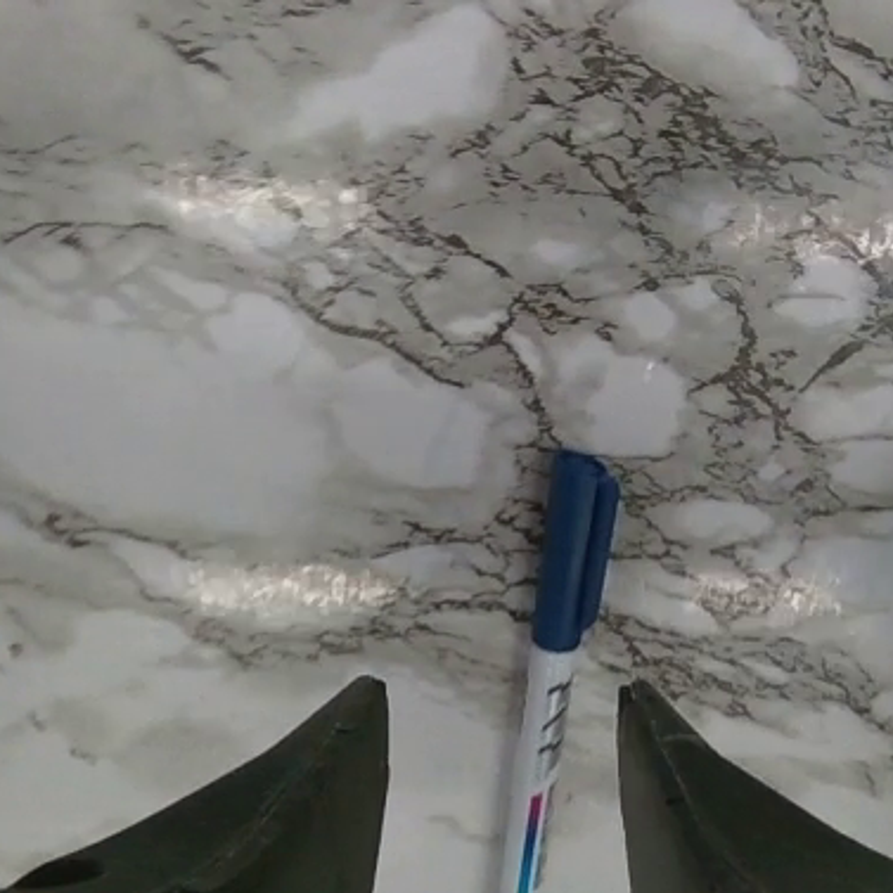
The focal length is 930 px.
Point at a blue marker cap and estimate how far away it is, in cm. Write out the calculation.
Location: (581, 491)
Opposite edges: (558, 653), (590, 459)
Apparent span = √((590 − 558)² + (653 − 459)²) = 197 px
Physical span ≈ 4.2 cm
Depth = focal length × physical span / apparent span = 930 × 4.2 / 197 = 19.8 cm
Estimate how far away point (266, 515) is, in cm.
19.2
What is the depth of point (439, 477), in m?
0.192
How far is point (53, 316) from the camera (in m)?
0.175
